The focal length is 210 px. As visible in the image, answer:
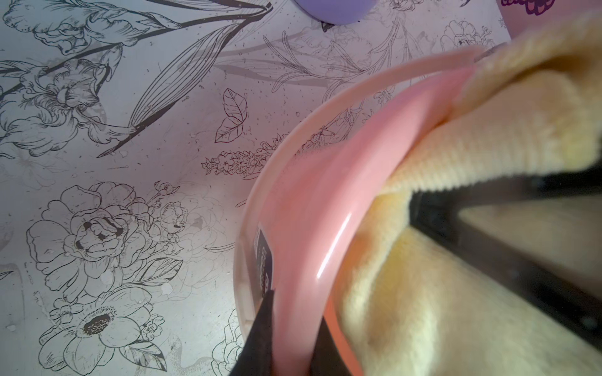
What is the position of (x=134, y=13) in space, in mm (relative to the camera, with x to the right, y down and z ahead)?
(-178, -183, 239)

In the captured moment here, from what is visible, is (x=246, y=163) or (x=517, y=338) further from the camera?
(x=246, y=163)

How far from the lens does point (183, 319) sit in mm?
229

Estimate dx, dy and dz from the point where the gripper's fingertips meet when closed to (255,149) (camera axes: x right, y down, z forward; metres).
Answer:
(-0.045, -0.091, 0.169)

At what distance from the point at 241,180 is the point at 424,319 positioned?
214 mm

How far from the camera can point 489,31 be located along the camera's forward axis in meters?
0.406

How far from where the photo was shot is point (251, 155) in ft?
0.860

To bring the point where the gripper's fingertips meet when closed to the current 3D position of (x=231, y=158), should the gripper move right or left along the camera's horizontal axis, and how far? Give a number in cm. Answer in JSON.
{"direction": "left", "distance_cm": 7.2}

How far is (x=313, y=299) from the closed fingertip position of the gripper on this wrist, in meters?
0.037

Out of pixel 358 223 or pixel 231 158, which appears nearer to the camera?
pixel 358 223

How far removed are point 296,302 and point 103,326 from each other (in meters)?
0.259

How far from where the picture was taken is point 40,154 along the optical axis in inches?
8.17

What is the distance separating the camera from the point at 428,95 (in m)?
0.066

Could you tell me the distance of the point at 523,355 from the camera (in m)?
0.071

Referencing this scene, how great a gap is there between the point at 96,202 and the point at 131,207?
32mm

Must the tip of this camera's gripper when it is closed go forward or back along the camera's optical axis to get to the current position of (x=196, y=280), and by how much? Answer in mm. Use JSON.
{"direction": "forward", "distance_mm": 140}

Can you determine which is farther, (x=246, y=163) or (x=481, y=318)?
(x=246, y=163)

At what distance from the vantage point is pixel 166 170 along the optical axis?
23.6 centimetres

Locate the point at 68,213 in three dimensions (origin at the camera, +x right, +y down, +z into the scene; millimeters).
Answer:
(-222, 27, 210)

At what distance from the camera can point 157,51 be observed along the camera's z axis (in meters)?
0.243

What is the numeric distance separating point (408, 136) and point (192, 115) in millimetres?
245

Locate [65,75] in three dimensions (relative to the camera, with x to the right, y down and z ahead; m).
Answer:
(-0.233, -0.106, 0.218)

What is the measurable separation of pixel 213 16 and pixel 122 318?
337mm

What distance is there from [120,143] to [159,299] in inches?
6.36

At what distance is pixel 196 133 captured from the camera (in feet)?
0.811
